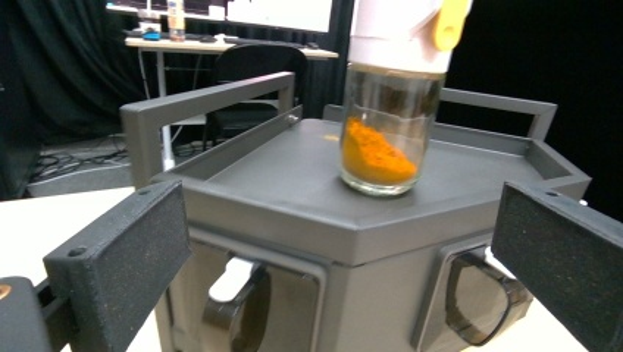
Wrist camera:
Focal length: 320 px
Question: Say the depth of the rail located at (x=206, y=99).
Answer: 20.0 cm

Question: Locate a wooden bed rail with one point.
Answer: wooden bed rail not found

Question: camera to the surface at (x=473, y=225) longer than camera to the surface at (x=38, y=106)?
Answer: no

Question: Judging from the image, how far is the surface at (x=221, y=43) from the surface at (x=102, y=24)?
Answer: 70.2 cm

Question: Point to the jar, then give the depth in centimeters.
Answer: (x=385, y=123), 19.3 cm

